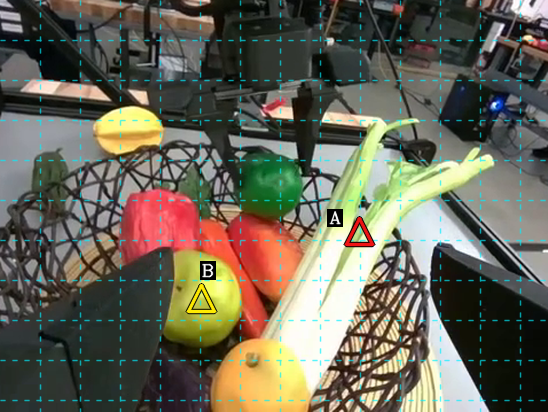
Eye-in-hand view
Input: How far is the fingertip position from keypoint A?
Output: ~0.221 m
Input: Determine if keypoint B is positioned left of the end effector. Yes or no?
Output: yes
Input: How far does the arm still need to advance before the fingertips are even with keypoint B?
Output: ~0.131 m
